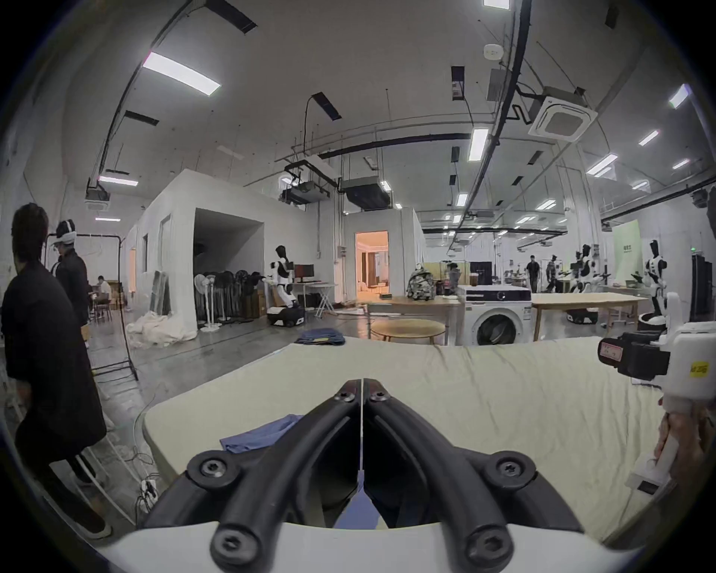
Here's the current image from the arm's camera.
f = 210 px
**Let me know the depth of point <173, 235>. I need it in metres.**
2.77

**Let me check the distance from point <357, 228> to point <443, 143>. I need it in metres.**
4.21

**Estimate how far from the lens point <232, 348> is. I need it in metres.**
2.64

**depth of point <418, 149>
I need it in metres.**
6.20

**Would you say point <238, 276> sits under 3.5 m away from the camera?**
No

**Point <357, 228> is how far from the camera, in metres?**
7.02

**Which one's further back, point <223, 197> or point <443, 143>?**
point <443, 143>

